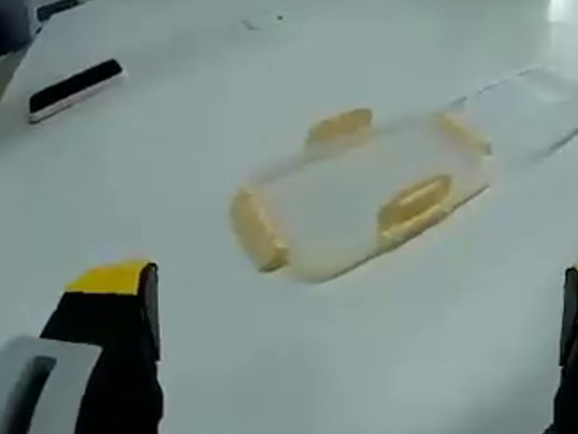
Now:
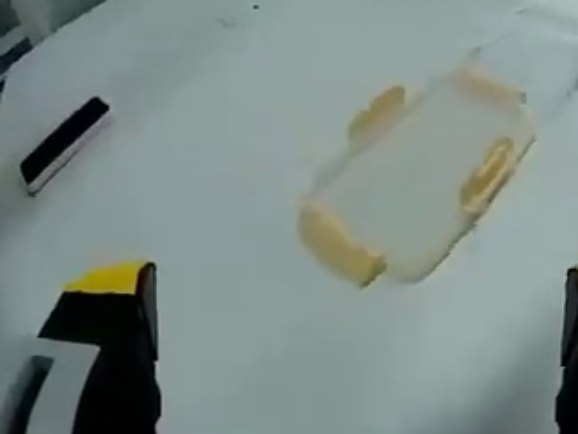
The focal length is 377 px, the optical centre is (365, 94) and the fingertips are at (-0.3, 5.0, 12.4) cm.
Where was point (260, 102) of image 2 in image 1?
[249, 98]
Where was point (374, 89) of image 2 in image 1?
[351, 110]
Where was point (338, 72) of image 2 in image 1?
[327, 88]
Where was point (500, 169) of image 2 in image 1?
[431, 206]
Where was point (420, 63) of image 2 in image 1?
[406, 98]
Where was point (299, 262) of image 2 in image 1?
[219, 235]
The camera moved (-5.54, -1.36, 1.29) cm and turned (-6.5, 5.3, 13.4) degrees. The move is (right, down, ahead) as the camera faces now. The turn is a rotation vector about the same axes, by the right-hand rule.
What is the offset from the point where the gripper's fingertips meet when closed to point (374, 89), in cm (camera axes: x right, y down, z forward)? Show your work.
Match in image 1: (351, 110)
Lens distortion: small
Without the rotation = (351, 110) rotated by (6.5, -5.3, -13.4) degrees = (315, 74)
Disparity in x = 315 - 374 = -59 px
Pixels from centre = 315 - 365 = -50 px
Depth = (focal length × move right - pixels from centre × move ahead) / disparity = (377 × (-5.54) - (-50) × 1.29) / (-59) = (-2088.58 - (-64.5)) / (-59) = -2024.08 / (-59) = 34.3 cm
Right of the camera = (x - centre x) × depth / focal length = (374 - 365) × 34.3 / 377 = 0.8 cm
Down from the camera = (y - centre y) × depth / focal length = (89 - 94) × 34.3 / 377 = -0.5 cm
Offset = (right, down, depth) - fingertips = (0.8, -0.5, 34.3) - (-0.3, 5.0, 12.4) = (1.1, -5.5, 21.9) cm
Would closing now pinch that exact spot? no
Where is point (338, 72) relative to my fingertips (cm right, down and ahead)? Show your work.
Match in image 1: (327, 88)
Lens distortion: small
Without the rotation = (327, 88) rotated by (6.5, -5.3, -13.4) degrees = (286, 58)
Disparity in x = 286 - 338 = -52 px
Pixels from centre = 286 - 365 = -79 px
Depth = (focal length × move right - pixels from centre × move ahead) / disparity = (377 × (-5.54) - (-79) × 1.29) / (-52) = (-2088.58 - (-101.91)) / (-52) = -1986.67 / (-52) = 38.2 cm
Right of the camera = (x - centre x) × depth / focal length = (338 - 365) × 38.2 / 377 = -2.7 cm
Down from the camera = (y - centre y) × depth / focal length = (72 - 94) × 38.2 / 377 = -2.2 cm
Offset = (right, down, depth) - fingertips = (-2.7, -2.2, 38.2) - (-0.3, 5.0, 12.4) = (-2.4, -7.2, 25.8) cm
Would closing now pinch that exact spot? no
